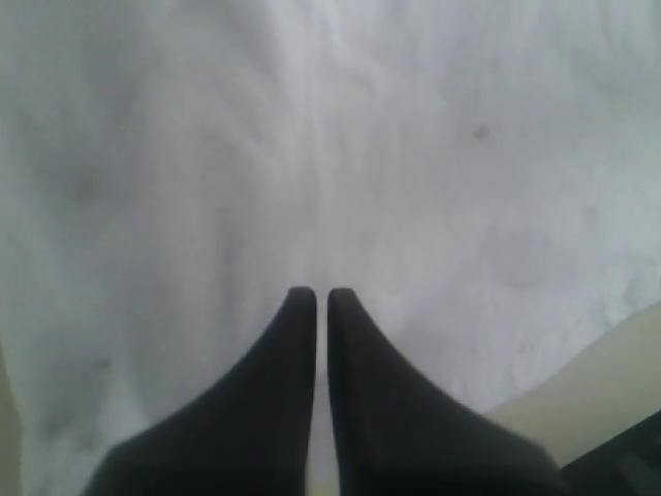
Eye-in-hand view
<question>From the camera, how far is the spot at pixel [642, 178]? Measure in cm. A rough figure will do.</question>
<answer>20</answer>
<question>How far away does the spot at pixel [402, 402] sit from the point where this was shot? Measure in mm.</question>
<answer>75</answer>
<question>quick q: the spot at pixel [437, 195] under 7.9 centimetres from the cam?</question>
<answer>No</answer>
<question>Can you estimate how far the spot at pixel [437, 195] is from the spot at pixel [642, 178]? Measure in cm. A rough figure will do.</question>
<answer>9</answer>
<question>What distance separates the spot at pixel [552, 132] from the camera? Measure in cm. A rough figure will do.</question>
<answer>18</answer>
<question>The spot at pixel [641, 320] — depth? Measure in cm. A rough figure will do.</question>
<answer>23</answer>
